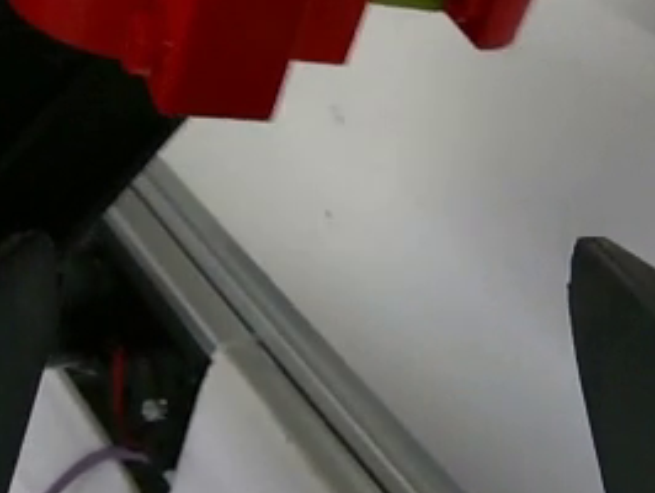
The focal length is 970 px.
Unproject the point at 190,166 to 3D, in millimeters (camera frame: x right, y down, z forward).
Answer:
(-67, -40, 476)

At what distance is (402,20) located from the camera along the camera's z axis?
0.35m

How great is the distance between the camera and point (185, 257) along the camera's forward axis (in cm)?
48.0

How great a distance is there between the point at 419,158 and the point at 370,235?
0.04 metres

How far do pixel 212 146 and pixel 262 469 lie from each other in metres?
0.15

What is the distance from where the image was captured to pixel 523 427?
1.055 ft

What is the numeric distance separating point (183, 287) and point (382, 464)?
14.6cm

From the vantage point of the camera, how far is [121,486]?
540 millimetres

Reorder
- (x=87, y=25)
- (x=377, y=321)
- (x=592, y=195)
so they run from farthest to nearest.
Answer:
(x=377, y=321), (x=592, y=195), (x=87, y=25)

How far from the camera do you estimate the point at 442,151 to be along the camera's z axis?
0.34 m

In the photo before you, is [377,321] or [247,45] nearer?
[247,45]

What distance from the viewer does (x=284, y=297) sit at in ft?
1.39

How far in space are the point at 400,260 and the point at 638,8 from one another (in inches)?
5.15

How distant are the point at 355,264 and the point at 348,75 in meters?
0.07

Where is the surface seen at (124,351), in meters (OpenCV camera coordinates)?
(-0.105, 0.053, 0.514)

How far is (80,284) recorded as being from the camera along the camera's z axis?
505 mm

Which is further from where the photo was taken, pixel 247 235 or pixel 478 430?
pixel 247 235

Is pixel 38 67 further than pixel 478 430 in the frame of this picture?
No

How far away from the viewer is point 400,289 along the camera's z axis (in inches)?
14.28

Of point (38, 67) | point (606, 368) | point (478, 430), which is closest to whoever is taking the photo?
point (606, 368)

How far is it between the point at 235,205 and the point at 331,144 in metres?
0.07

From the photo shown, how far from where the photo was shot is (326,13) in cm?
19.5

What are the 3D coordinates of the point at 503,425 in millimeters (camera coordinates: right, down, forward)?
(59, 58, 328)
